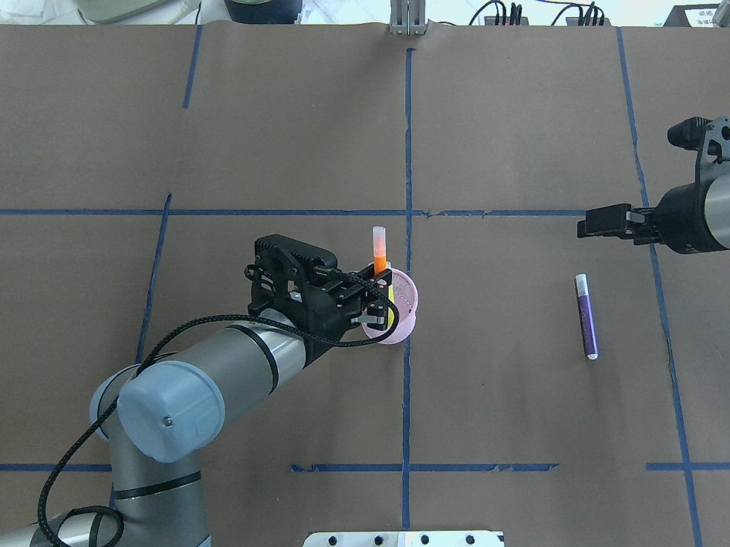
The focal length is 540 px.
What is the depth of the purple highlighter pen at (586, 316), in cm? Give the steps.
Edges: (579, 273), (594, 360)
Real size ≈ 13.8 cm
Size in pixels = √((594 − 579)² + (360 − 273)²) = 88 px
Distance = focal length × real size / size in pixels = 540 × 13.8 / 88 = 84.7 cm
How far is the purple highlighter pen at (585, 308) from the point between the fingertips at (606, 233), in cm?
16.8
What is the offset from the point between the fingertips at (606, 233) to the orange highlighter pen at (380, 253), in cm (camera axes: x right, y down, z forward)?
-29.3, 2.8, -3.5
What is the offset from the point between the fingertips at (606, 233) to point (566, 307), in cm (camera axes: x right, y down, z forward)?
-1.4, 10.4, 14.3
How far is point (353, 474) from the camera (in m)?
0.76
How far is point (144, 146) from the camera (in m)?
0.94
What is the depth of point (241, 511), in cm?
73.3
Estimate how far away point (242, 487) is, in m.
0.74
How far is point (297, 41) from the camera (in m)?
1.02
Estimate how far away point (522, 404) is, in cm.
78.8
